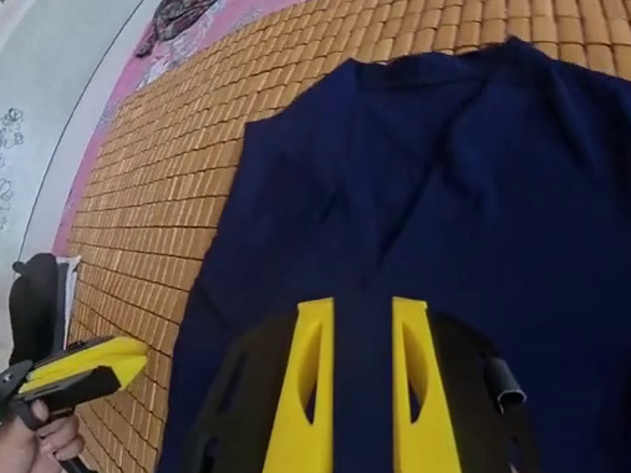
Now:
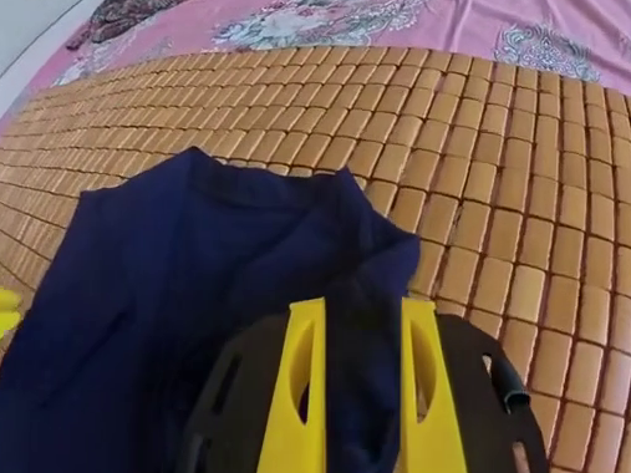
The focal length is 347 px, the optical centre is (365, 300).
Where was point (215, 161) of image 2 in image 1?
[377, 65]
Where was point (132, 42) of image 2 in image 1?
[212, 24]
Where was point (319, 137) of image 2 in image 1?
[468, 26]
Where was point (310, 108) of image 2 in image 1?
[445, 8]
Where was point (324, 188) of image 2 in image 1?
[497, 57]
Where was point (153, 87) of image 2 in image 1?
[267, 40]
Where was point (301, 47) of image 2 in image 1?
out of view
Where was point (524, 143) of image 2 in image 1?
out of view
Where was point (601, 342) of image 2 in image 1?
out of view
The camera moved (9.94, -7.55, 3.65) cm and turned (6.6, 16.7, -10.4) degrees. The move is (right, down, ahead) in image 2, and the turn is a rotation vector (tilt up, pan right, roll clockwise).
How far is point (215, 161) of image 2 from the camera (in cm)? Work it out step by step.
Match in image 1: (377, 65)
Lens distortion: too large to triangulate
Depth ≈ 29.6 cm
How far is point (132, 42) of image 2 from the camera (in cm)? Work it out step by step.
Match in image 1: (212, 24)
Lens distortion: too large to triangulate
Depth ≈ 51.9 cm
